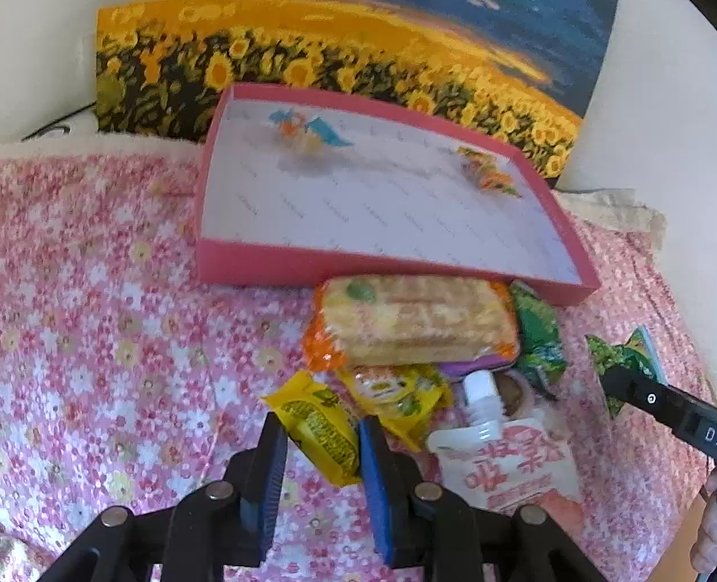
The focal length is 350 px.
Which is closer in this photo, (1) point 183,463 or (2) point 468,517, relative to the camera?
(2) point 468,517

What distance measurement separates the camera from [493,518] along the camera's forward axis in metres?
0.064

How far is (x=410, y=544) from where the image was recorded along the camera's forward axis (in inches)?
2.44

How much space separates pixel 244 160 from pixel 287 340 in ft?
0.427

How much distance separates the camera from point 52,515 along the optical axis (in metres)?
0.076

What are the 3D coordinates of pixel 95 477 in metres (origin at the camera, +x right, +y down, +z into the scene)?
(-0.104, 0.072, 0.094)

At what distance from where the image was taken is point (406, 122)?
281mm

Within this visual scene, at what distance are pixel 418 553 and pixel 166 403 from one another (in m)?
0.116

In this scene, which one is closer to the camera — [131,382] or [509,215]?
[131,382]

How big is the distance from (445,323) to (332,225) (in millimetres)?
95

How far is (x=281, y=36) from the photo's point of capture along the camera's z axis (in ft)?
0.696

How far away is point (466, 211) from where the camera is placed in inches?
10.23

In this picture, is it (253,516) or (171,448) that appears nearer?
(253,516)

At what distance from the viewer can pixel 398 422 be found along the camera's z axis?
0.447 ft

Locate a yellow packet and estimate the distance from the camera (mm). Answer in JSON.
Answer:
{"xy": [319, 430], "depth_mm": 105}

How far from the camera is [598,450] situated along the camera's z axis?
18.1 centimetres

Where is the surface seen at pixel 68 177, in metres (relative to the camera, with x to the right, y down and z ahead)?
(-0.177, -0.080, 0.154)

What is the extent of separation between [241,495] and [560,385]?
21.5 centimetres
